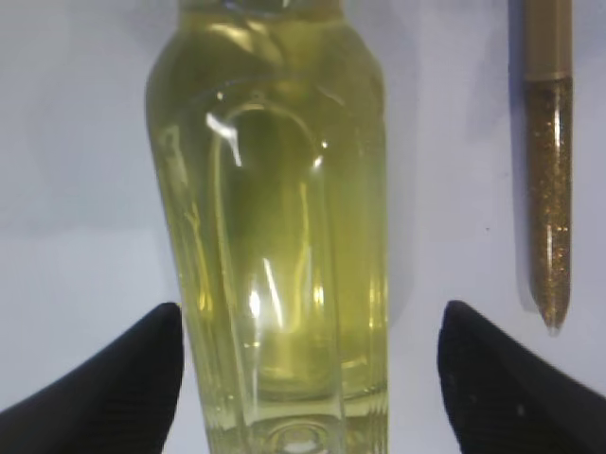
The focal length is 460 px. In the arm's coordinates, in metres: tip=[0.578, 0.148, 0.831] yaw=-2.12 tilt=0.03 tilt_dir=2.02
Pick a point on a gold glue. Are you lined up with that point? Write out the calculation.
Gold glue: pixel (549, 190)
Where the gripper would land: (312, 231)
Gap right in the image ~ 0.083 m
Gap up in the image ~ 0.020 m
Image right, in the arm's axes = (cos(yaw), sin(yaw)) = (cos(-2.12), sin(-2.12)) = (-0.522, -0.853)
Image up, in the arm's axes = (-sin(yaw), cos(yaw)) = (0.853, -0.522)
Move = gap right * image right + gap up * image up = 0.083 * (-0.522, -0.853) + 0.020 * (0.853, -0.522) = (-0.026, -0.081) m
Target = tip + move = (0.578, 0.148) + (-0.026, -0.081) = (0.552, 0.067) m
Distance to move = sqrt((-0.026)**2 + (-0.081)**2) = 0.085 m
Lined up (within 0.02 m)? 0.085 >= 0.02, so no
